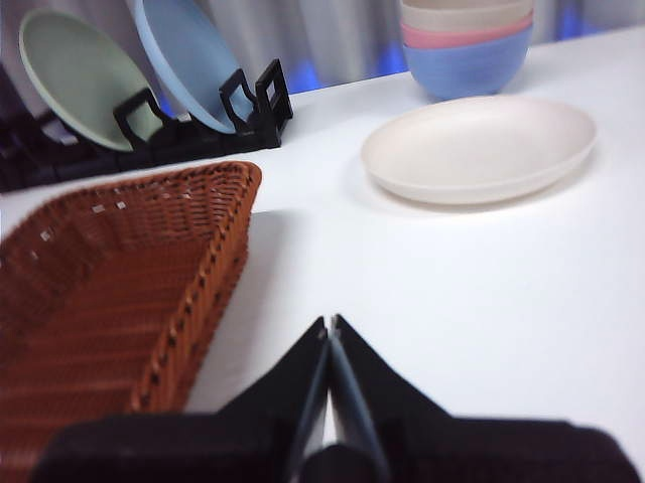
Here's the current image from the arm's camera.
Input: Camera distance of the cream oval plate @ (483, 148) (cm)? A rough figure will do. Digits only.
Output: 44
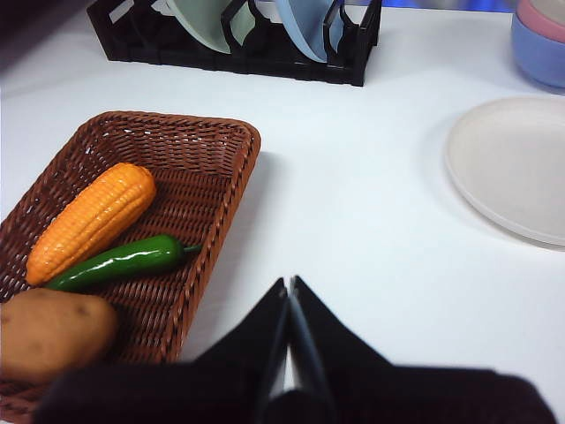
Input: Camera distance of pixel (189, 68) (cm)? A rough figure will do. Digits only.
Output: 61
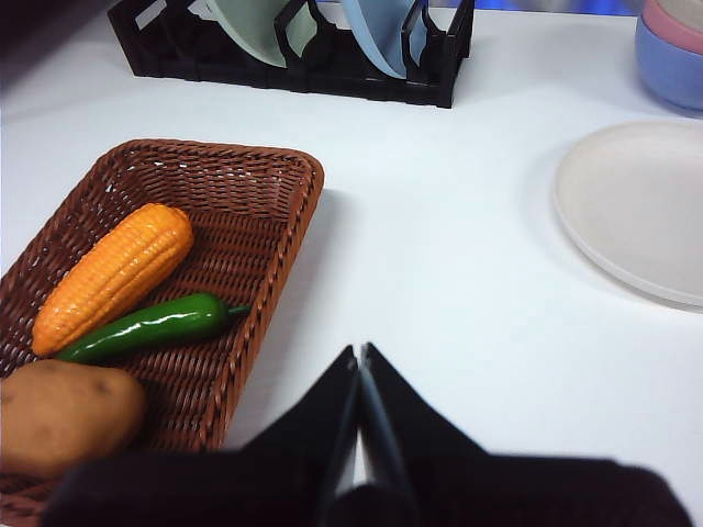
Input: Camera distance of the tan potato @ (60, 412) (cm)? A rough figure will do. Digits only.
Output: 26
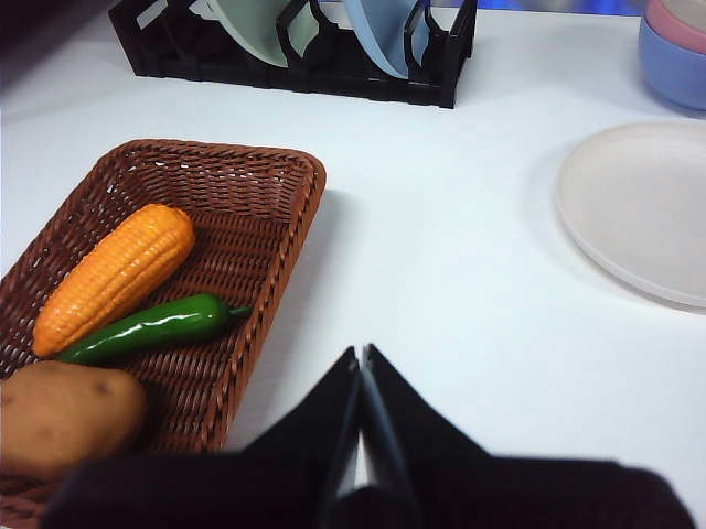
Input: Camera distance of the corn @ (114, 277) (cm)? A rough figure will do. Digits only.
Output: 35
